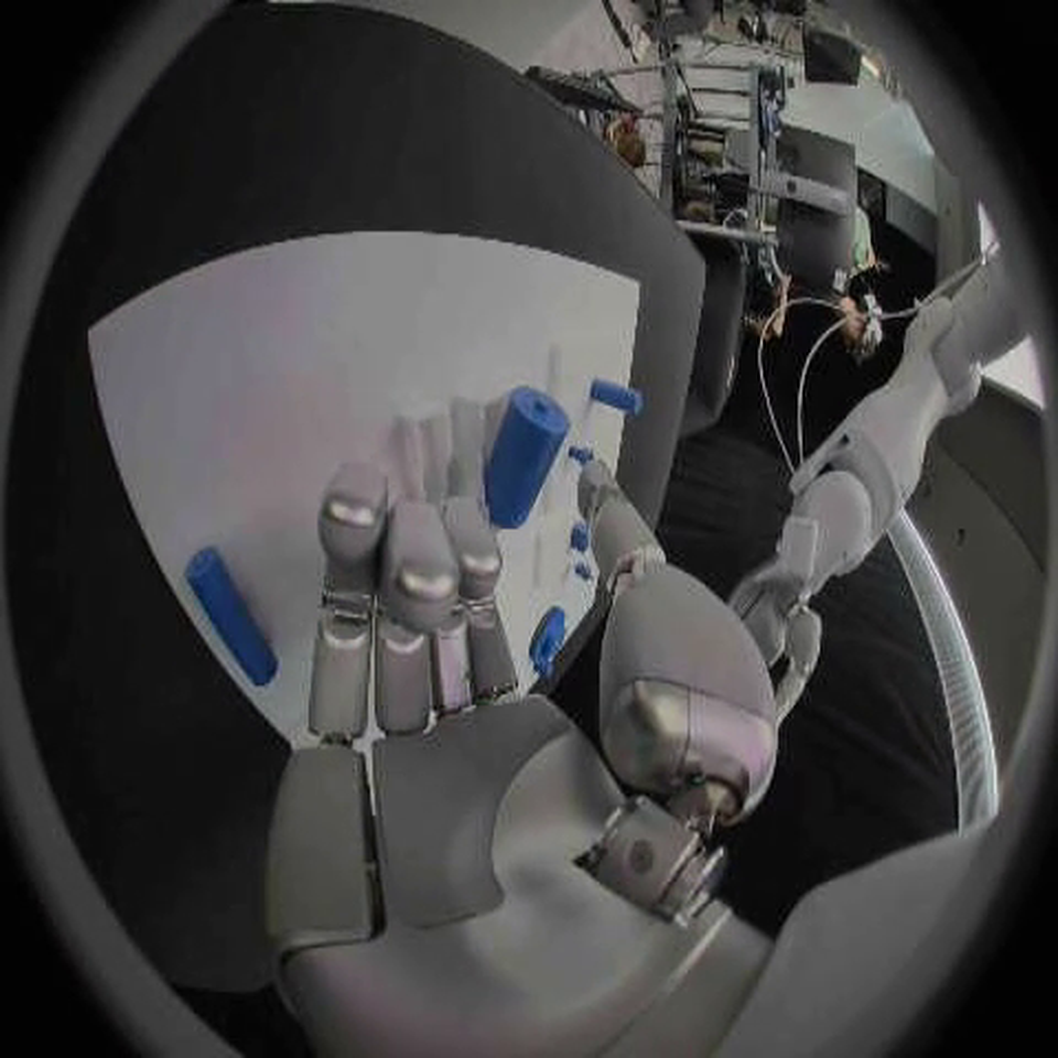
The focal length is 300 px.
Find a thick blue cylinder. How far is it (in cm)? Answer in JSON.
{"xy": [527, 452], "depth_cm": 15.0}
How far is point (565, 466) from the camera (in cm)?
25.1
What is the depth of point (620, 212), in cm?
19.5
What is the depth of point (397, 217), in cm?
9.0
